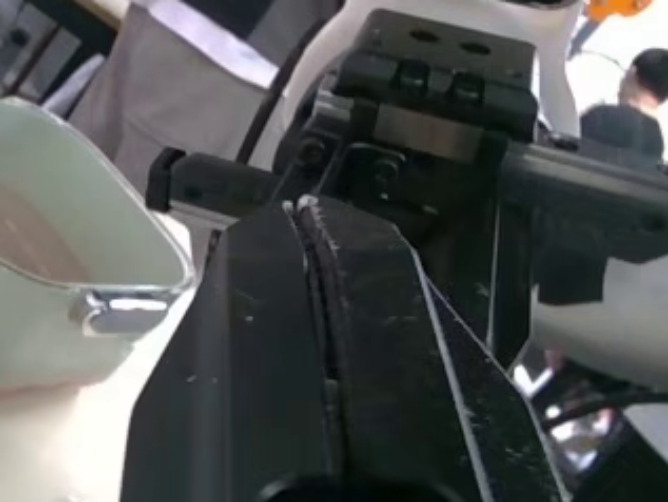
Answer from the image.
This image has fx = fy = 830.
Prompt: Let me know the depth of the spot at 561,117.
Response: Approx. 0.174 metres

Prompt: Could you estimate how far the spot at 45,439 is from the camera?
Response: Approx. 0.359 metres

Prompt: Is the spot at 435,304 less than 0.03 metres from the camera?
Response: No

